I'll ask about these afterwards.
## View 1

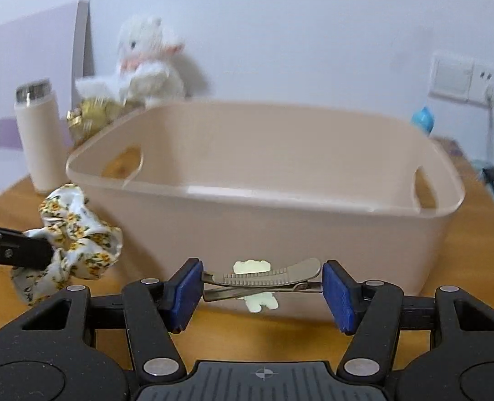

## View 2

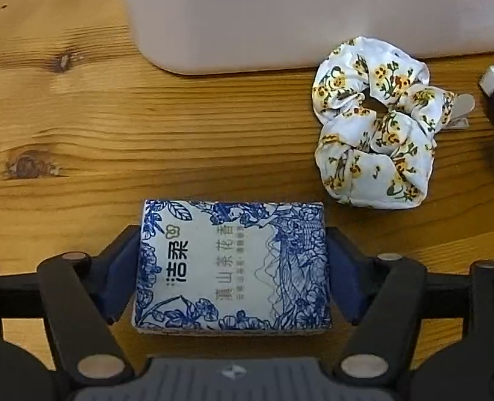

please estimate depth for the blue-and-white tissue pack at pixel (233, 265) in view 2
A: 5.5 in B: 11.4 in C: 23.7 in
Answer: A
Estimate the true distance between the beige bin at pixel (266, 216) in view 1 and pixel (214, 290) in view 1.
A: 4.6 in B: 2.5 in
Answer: B
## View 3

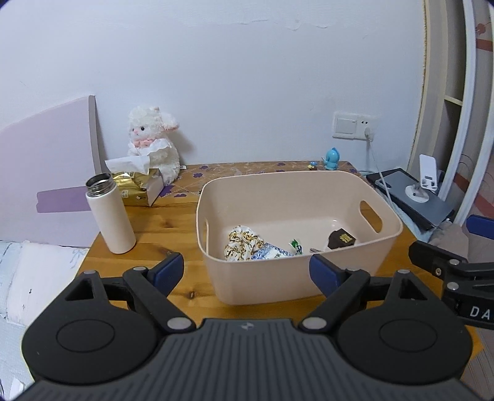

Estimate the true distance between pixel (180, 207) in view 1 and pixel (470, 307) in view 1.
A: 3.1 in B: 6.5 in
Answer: B
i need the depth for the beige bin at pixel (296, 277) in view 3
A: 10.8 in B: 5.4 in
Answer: A
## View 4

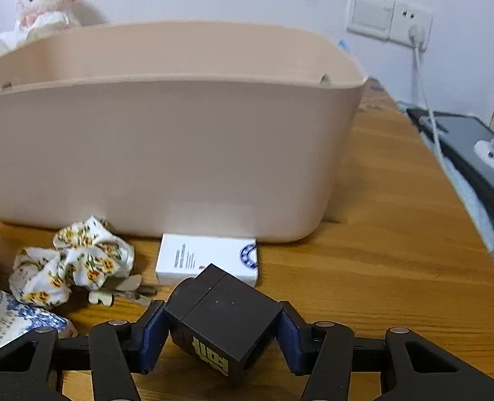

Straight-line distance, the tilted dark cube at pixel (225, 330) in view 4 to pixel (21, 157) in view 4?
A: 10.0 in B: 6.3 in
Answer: B
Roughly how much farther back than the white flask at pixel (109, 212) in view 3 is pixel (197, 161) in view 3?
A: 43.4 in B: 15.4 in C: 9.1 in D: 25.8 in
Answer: B
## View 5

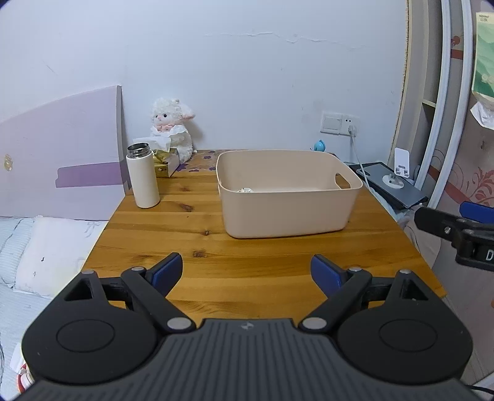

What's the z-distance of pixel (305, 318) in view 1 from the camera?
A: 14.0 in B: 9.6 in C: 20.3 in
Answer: B
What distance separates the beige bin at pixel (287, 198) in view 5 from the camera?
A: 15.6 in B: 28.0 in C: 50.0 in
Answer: A
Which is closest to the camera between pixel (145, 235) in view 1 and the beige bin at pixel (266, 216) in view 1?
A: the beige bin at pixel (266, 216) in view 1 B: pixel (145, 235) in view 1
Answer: A
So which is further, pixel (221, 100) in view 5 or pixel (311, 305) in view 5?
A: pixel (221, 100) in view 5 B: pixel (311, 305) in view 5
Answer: A
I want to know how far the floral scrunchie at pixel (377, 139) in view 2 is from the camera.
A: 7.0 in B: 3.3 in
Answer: A
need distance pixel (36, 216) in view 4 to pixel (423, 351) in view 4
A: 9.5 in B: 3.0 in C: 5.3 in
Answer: A
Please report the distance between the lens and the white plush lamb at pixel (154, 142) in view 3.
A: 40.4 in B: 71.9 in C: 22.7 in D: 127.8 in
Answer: C
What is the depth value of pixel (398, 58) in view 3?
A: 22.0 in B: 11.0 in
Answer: A
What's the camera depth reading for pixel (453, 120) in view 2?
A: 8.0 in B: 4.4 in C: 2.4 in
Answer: A
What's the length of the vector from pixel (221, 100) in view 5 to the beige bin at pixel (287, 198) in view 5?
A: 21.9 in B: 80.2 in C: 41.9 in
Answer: A
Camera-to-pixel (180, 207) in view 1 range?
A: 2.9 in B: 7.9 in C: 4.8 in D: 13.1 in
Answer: B
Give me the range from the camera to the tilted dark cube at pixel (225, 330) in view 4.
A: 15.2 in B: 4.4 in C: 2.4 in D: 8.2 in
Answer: B
